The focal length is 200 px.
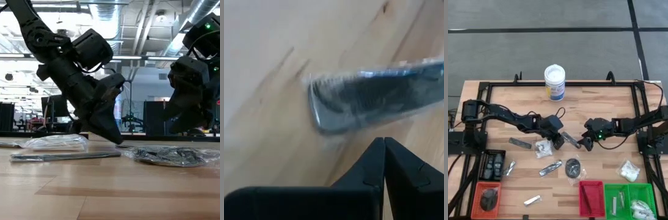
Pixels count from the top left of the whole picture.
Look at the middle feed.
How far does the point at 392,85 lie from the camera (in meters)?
0.126

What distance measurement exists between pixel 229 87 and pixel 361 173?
0.073m

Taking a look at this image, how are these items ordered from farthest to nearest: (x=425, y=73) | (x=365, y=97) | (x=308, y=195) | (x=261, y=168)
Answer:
(x=425, y=73)
(x=365, y=97)
(x=261, y=168)
(x=308, y=195)

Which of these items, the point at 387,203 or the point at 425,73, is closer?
the point at 387,203

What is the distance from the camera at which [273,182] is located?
0.096 metres

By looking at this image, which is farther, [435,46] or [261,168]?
[435,46]

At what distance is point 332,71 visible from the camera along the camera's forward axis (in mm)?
116

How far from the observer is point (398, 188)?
2.82 inches

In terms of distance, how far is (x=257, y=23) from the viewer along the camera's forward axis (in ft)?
0.356

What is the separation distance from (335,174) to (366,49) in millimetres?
78

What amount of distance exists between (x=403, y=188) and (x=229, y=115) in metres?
0.080

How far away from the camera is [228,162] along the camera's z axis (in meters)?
0.093

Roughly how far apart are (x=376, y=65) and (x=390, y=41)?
24 mm

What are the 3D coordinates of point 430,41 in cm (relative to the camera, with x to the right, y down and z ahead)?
(7.7, -5.4, 14.7)

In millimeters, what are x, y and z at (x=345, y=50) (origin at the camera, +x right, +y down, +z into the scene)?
(7, -36, 121)

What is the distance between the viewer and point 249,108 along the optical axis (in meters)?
0.100

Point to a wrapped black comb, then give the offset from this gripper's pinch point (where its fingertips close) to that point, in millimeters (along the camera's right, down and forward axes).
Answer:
(385, 96), offset (4, -28, 17)

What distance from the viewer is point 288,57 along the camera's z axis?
0.361 feet
